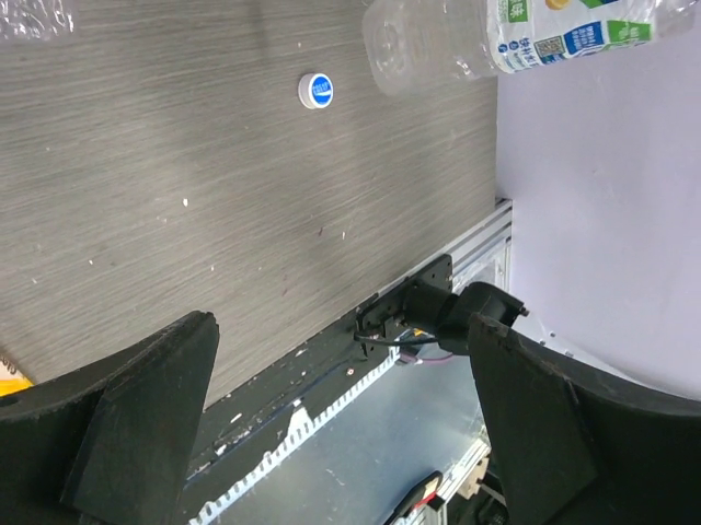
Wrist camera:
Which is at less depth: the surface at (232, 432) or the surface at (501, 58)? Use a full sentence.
Between the surface at (232, 432) and the surface at (501, 58), the one that comes first in depth is the surface at (501, 58).
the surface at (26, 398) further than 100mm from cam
No.
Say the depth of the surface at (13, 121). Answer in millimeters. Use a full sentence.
Relative to the camera, the surface at (13, 121) sits at a depth of 251mm.
